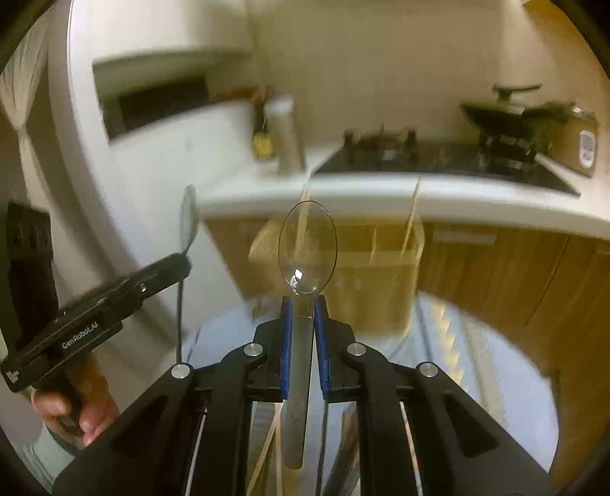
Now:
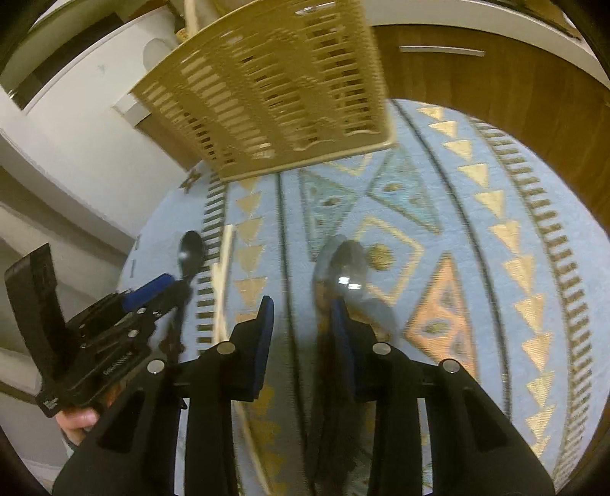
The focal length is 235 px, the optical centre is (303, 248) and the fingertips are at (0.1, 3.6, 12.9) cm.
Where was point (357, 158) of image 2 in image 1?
[382, 340]
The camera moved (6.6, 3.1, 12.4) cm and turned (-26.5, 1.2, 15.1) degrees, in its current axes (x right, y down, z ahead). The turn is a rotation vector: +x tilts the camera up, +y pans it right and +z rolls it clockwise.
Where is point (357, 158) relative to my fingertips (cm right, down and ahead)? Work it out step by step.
Match in image 1: (382, 340)
Lens distortion: too large to triangulate
Depth ~ 18.6 cm
Right of the camera ~ 4.5 cm
Down from the camera ~ -7.6 cm
Offset = (right, down, depth) - fingertips = (4.5, -7.6, 18.6) - (0.1, 3.6, 12.9) = (4.4, -11.2, 5.7) cm
If I closed now, would that point be between the fingertips? no
